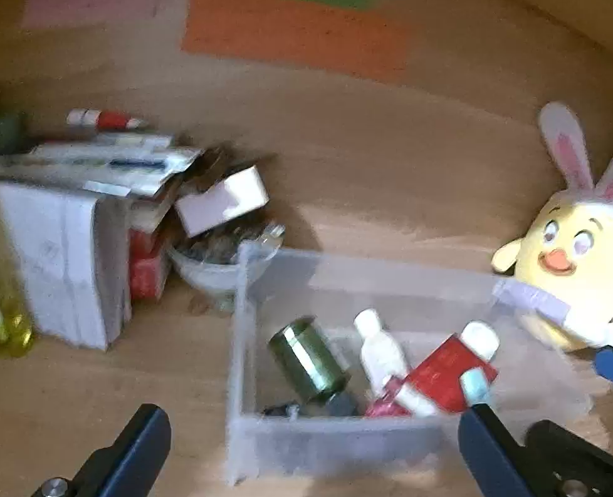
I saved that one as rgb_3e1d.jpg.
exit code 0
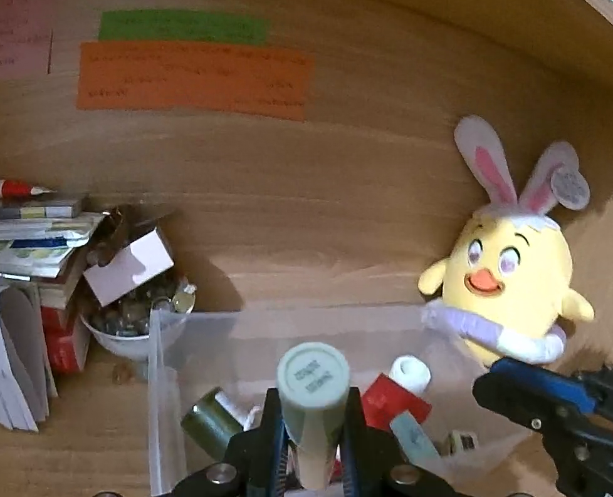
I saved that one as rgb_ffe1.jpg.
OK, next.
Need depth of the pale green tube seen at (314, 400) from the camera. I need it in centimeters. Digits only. 8.4
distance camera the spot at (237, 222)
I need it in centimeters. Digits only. 37.8
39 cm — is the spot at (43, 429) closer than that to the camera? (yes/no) Yes
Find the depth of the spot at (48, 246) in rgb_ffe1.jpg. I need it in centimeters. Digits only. 22.5
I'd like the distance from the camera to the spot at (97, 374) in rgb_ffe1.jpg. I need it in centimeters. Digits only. 29.5
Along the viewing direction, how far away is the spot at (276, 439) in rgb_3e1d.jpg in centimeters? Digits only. 17.5
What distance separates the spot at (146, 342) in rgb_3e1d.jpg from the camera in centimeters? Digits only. 29.4
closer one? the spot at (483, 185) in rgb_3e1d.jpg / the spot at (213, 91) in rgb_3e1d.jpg spot at (213, 91) in rgb_3e1d.jpg
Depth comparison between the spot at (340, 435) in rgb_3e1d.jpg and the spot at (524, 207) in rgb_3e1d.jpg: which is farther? spot at (524, 207) in rgb_3e1d.jpg
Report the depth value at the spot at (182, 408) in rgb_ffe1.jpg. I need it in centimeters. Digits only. 28.2
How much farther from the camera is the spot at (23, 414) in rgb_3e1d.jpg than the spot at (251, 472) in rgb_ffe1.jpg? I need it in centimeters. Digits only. 12.9
